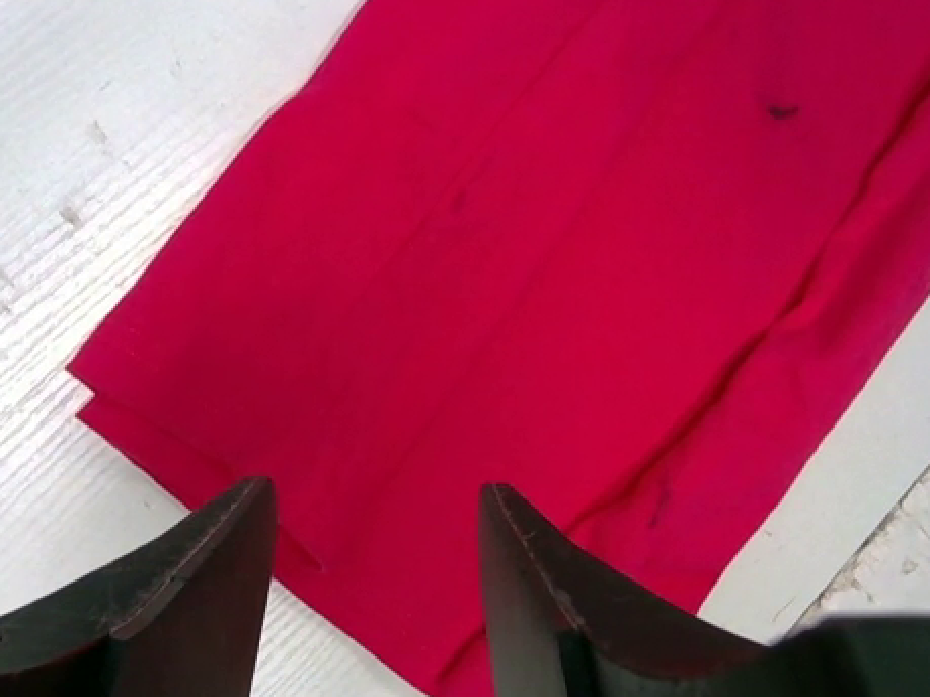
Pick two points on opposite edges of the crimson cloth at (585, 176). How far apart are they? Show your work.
True size ~ 26.1 cm
Edges: (367, 2), (855, 392)
Size in the image = sqrt((855 - 367)**2 + (392 - 2)**2) = 625 px
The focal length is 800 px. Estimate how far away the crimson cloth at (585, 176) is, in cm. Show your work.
Depth = focal length * true size / size in the image = 800 * 26.1 / 625 = 33.4 cm
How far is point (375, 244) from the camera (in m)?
0.288
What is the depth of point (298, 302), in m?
0.283
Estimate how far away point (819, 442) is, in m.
0.347
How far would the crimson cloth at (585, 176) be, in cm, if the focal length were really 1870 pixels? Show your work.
Depth = focal length * true size / size in the image = 1870 * 26.1 / 625 = 78.1 cm
